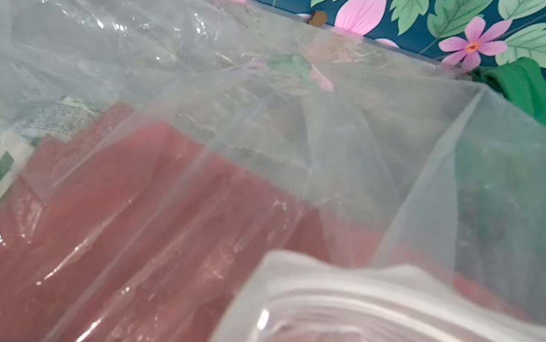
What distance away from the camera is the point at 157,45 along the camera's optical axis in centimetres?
30.0

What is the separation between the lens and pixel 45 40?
25.5 centimetres

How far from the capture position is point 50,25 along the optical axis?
0.264 metres

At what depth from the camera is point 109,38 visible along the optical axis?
0.284 metres

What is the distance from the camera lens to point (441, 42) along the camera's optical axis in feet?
1.537

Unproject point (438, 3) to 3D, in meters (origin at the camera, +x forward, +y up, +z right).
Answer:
(0.435, 0.140, 0.139)

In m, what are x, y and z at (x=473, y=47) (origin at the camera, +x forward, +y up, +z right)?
(0.476, 0.110, 0.183)

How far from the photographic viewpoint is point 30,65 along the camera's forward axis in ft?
0.781

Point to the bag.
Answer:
[29, 297]

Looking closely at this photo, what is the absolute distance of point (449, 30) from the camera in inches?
18.03

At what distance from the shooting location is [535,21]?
462mm

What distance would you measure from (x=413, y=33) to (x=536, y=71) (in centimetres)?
10.1
